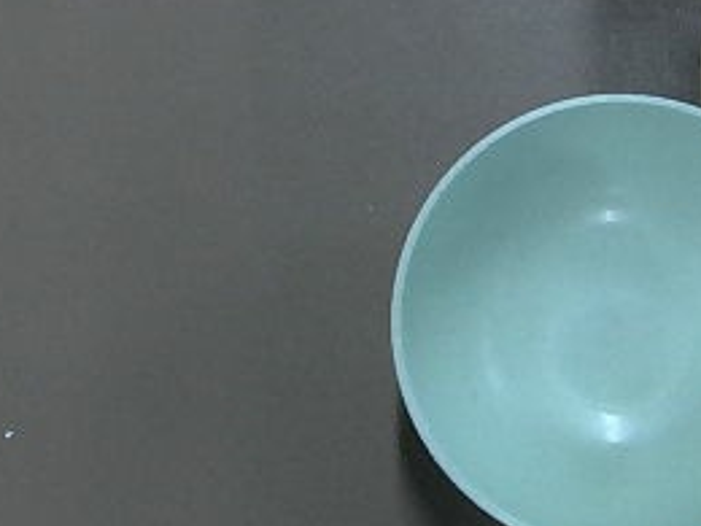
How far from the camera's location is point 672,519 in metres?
0.359

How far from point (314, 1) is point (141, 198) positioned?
9.1cm

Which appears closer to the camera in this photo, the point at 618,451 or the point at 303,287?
the point at 618,451

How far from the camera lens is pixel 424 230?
36.9 centimetres

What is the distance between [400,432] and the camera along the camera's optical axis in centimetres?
41.8

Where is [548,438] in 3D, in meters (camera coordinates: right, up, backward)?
(0.063, -0.056, -0.394)

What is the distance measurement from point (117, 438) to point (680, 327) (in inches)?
7.50

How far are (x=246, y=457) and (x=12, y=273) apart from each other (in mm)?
103

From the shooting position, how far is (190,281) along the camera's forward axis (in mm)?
436

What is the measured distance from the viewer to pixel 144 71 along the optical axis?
17.67 inches

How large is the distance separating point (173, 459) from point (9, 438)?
0.056m

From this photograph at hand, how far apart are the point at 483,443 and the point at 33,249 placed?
0.174 m

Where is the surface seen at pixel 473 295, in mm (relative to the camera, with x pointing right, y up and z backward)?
(39, -10, -393)

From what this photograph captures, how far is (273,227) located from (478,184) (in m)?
0.088

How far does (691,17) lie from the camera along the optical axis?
41.8 cm

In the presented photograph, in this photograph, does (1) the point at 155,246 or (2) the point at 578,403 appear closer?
(2) the point at 578,403

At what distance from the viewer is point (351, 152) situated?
1.419ft

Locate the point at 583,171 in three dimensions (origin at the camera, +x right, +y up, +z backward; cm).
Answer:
(7.3, 2.9, -38.7)

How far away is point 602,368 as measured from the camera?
0.400m

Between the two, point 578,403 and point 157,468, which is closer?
point 578,403

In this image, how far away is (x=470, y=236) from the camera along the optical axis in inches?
15.12
